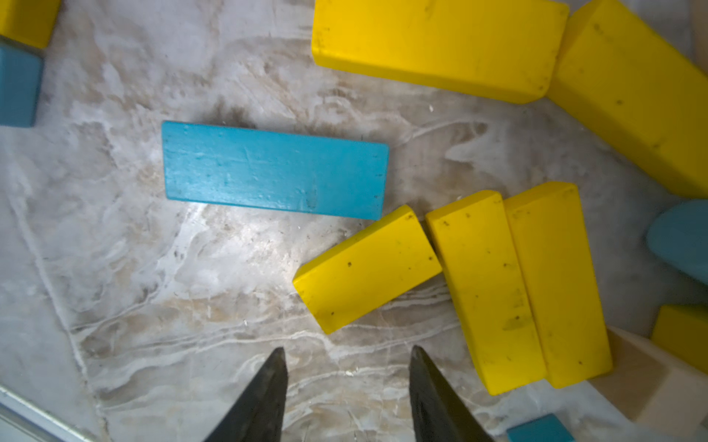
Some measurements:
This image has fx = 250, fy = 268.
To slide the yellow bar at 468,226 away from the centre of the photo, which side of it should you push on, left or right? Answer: Left.
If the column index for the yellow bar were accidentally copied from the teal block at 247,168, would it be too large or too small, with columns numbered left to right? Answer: Too small.
